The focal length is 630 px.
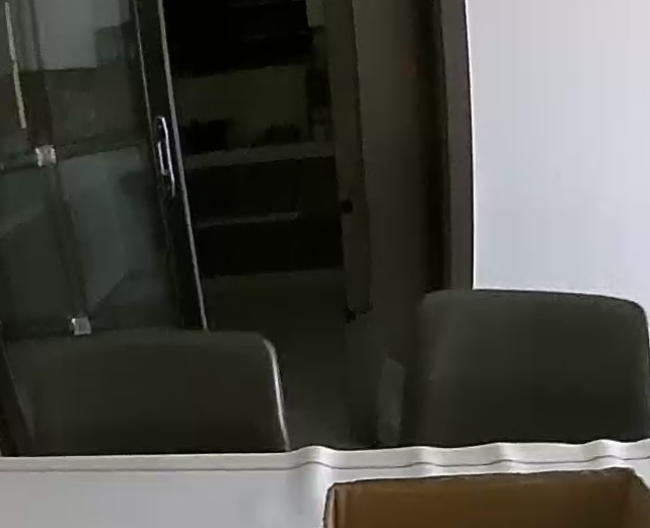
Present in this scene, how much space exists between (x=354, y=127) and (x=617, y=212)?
71.9cm

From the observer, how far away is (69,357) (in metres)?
0.824

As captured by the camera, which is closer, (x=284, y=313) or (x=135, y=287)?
(x=135, y=287)

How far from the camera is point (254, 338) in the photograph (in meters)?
0.805

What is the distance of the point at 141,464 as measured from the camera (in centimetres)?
72.8

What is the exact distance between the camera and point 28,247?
5.570 ft

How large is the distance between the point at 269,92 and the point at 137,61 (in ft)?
6.143

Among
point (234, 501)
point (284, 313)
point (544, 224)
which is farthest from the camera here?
point (284, 313)

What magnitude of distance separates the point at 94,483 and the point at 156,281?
3.520 ft

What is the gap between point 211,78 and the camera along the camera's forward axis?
3.327 metres

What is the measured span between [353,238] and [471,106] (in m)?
0.545

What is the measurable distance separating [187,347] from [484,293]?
0.437 m

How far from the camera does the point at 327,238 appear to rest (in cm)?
356.7

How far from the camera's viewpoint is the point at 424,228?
5.704 ft

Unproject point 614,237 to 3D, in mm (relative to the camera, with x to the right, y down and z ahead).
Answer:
(736, -104, 1494)

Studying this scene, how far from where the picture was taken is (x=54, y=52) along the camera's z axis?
1.524 m

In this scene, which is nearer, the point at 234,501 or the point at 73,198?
the point at 234,501

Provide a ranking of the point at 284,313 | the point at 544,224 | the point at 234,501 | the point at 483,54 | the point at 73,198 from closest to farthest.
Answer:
the point at 234,501
the point at 483,54
the point at 544,224
the point at 73,198
the point at 284,313

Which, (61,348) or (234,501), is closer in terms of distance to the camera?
(234,501)

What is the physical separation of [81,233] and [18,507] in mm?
1143

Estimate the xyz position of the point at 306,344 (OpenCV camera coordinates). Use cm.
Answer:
(-8.2, 35.9, 278.6)

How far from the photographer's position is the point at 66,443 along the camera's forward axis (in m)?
0.807

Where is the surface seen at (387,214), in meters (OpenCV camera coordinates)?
(0.174, -0.142, 1.741)
